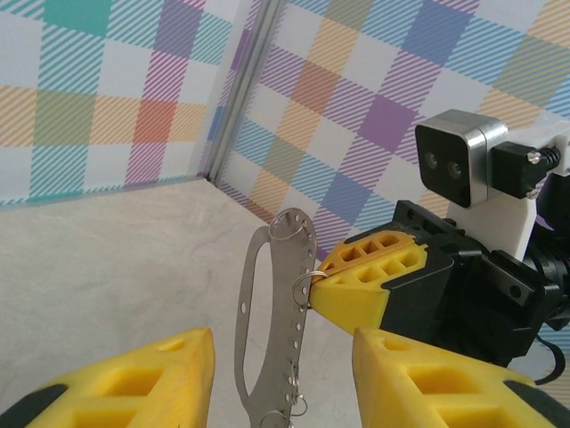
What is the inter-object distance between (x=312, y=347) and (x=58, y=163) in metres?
0.497

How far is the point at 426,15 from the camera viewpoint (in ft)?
2.056

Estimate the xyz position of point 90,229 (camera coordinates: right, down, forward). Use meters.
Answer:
(-0.291, 0.022, 0.533)

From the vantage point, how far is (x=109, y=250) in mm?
512

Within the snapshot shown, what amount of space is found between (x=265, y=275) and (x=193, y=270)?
0.130 meters

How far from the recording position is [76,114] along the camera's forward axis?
549 millimetres

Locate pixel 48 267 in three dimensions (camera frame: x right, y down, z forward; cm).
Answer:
(-29.4, 6.6, 44.1)

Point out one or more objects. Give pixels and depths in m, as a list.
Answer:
- plate (276,330): 0.198 m

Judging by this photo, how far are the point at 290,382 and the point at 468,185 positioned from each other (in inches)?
5.42

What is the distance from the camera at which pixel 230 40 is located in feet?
2.415

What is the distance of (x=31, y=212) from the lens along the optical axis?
0.513 metres

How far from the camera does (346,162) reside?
75.5 cm

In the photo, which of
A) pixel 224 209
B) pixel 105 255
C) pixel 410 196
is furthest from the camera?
pixel 224 209

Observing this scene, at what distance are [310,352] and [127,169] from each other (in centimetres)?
49.1

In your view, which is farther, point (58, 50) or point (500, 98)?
point (500, 98)

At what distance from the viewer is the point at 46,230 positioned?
0.495 meters

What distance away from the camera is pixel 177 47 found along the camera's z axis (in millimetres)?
639

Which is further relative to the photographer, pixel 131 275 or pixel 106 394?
pixel 131 275
